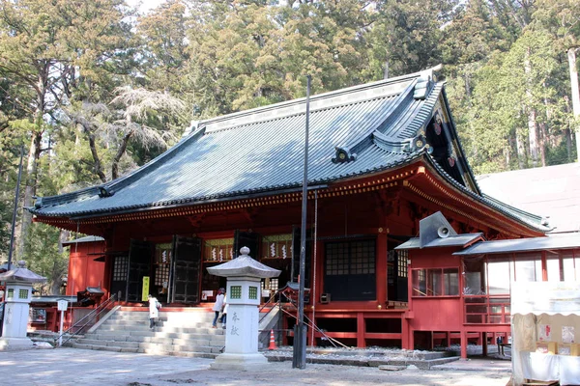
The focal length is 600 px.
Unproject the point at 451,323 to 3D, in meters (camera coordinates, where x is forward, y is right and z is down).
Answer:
(13.73, 3.70, 3.00)

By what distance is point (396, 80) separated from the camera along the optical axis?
21.4m

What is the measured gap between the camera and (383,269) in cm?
1597

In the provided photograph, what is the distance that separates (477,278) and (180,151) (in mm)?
15213

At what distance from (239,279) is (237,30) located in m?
35.6

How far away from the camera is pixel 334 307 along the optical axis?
1630 centimetres

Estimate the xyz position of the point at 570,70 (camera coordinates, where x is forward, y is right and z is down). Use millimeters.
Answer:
(41469, 19391, -8444)

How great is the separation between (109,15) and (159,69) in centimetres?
864

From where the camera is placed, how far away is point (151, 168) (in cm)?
2411

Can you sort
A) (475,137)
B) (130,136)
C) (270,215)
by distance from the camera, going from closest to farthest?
(270,215)
(130,136)
(475,137)

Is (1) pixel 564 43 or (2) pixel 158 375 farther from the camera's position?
(1) pixel 564 43

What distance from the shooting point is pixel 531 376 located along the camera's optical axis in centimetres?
878

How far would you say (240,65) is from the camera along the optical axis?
140 feet

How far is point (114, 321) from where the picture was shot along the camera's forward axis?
18.9 m

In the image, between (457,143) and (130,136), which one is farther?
(130,136)

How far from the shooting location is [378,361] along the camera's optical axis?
40.4 ft

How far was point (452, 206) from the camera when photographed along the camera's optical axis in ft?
60.8

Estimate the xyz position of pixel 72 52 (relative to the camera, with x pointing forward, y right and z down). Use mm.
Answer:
(33312, -12091, -7802)

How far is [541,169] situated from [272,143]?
20.2 meters

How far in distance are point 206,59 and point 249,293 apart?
34476 mm

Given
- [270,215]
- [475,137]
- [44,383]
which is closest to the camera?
[44,383]

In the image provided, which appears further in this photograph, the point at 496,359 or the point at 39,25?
the point at 39,25

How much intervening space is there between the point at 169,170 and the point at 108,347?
8.41 metres
